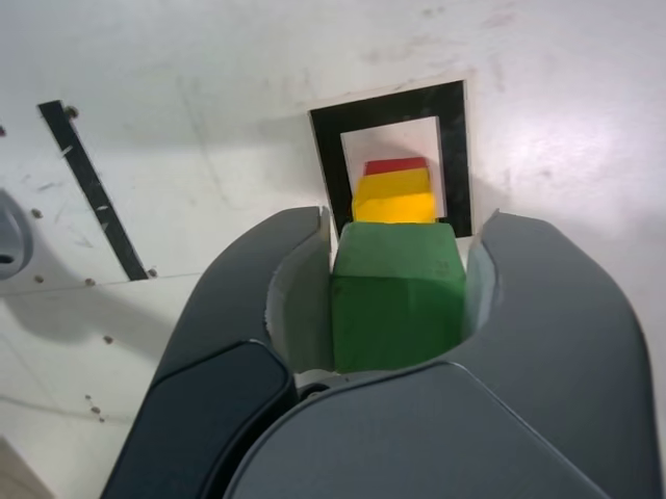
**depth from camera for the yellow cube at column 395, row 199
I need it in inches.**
8.5 inches

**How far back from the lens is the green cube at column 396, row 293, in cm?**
11.0 centimeters

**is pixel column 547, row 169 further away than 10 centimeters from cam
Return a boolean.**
true

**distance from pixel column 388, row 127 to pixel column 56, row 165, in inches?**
9.9 inches

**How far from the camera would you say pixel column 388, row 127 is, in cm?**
26.3 centimeters

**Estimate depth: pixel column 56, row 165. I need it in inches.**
12.2 inches

